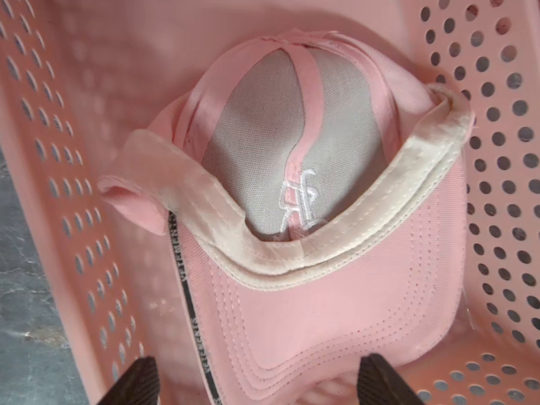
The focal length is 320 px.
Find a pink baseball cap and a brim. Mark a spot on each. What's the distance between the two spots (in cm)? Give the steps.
Pink baseball cap: at (294, 173), depth ≈ 20.1 cm
Brim: at (276, 341), depth ≈ 19.0 cm
Gap in the image plane ≈ 9.6 cm
Depth gap = 20.1 - 19.0 = 1.1 cm
Total distance = √(gap in the image plane² + depth gap²) = √(9.6² + 1.1²) = 9.7 cm
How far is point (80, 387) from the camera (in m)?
0.187
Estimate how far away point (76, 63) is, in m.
0.182
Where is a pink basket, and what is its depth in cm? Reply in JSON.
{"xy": [100, 4], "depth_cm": 18.3}
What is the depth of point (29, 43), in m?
0.141
